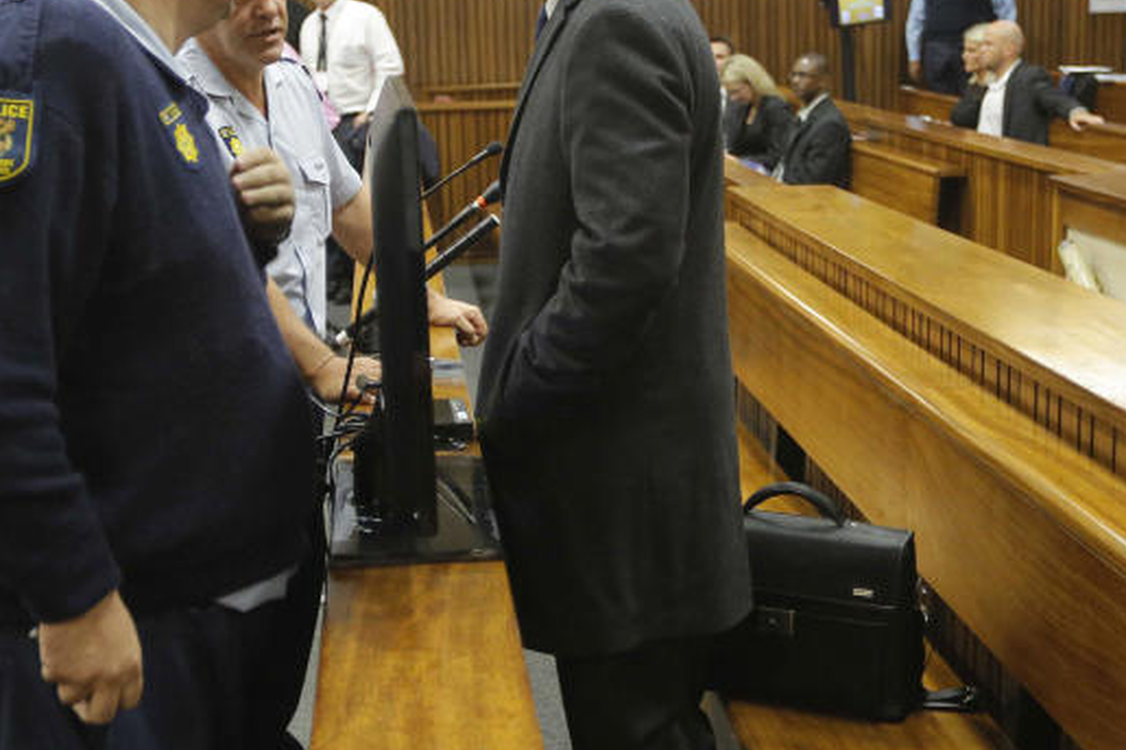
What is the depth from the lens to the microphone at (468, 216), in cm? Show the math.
Opposite edges: (429, 246), (500, 184)
Actual span across the line of sight ~ 11.9 cm
Apparent span = sqrt((500 - 429)**2 + (246 - 184)**2) = 94 px
Focal length ~ 1610 px
Depth = focal length * actual span / apparent span = 1610 * 11.9 / 94 = 203.8 cm
